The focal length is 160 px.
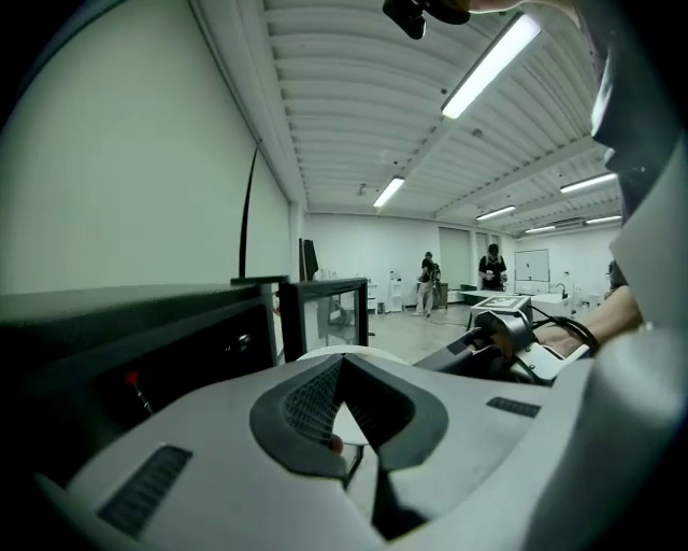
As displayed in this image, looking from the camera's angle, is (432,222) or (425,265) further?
(432,222)

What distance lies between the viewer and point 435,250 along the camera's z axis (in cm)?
456.9

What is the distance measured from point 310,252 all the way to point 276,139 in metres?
2.25

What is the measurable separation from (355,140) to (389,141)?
48.8 centimetres

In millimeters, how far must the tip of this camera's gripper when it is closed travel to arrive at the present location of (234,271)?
1585

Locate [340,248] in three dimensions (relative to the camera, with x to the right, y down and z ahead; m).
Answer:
(-0.063, -0.729, 4.256)

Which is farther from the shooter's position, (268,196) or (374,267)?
(374,267)

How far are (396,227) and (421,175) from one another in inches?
74.07

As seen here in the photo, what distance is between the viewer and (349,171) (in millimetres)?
2685

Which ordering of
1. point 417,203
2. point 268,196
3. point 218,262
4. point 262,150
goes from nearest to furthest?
point 218,262 → point 262,150 → point 268,196 → point 417,203

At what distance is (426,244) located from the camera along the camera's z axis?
4543 mm

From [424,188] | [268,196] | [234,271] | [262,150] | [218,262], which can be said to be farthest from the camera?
[424,188]

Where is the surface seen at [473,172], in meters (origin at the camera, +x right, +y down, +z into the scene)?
(2.444, -1.925, 2.254)

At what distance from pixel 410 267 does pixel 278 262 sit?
3.53m

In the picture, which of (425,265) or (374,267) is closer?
(425,265)

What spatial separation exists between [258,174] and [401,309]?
4.32 m

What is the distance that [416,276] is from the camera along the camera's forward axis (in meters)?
4.47

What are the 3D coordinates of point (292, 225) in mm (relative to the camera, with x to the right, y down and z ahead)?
(-1036, -1049, 3243)

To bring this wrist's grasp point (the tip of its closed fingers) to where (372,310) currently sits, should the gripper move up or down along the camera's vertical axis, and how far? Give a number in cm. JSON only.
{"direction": "down", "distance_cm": 85.6}

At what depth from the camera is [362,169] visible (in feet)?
8.56

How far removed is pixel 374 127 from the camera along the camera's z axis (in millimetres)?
1634

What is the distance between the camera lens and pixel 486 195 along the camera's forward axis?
2630 millimetres

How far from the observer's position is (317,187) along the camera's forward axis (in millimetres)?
3253

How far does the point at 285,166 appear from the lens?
6.713ft

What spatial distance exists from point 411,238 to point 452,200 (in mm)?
1526

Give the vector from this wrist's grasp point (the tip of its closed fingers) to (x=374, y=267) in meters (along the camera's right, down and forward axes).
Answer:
(0.858, -0.275, 4.236)

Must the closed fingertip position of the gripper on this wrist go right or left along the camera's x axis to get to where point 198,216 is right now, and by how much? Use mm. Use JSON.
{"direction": "left", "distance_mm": 924}
